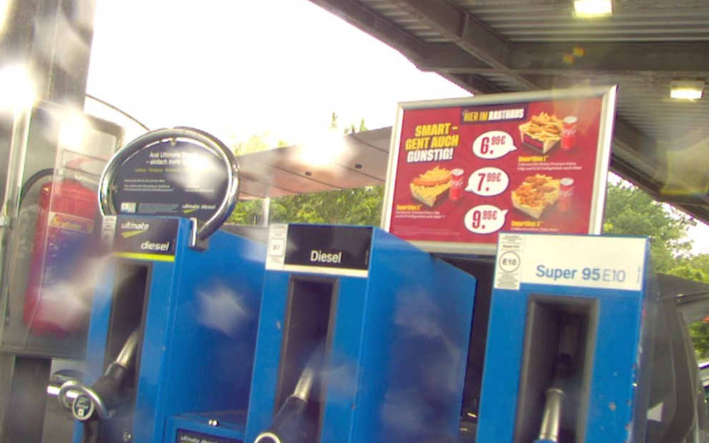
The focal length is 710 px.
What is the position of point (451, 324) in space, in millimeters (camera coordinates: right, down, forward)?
(186, 192, 1387)

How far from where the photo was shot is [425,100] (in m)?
1.34

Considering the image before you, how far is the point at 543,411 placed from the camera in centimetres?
217

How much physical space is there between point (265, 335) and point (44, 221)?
28.2 inches

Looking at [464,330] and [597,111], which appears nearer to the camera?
[597,111]

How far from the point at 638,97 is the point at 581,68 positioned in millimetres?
108

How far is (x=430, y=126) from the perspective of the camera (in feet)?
4.36

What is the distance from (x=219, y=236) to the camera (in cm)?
138

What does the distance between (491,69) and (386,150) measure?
0.26 m

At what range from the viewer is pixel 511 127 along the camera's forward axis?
4.24ft

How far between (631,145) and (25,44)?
160 cm

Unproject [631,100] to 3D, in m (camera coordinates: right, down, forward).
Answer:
(0.50, -0.21, 1.39)

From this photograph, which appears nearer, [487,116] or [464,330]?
[487,116]

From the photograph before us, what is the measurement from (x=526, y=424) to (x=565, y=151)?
4.14 ft

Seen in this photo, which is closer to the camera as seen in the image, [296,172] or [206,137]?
[206,137]

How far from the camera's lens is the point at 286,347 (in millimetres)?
1650

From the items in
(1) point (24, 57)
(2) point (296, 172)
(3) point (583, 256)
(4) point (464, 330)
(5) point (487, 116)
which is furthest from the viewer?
(2) point (296, 172)

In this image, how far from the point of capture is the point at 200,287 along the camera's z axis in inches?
51.5

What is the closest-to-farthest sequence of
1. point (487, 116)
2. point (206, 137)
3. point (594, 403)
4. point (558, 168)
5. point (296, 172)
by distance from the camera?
point (558, 168) → point (206, 137) → point (487, 116) → point (594, 403) → point (296, 172)

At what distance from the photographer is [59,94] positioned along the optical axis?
6.27ft

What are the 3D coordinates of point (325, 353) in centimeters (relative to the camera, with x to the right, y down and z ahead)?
(-8, 34, 187)

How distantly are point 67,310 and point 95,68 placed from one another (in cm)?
71

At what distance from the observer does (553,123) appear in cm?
129
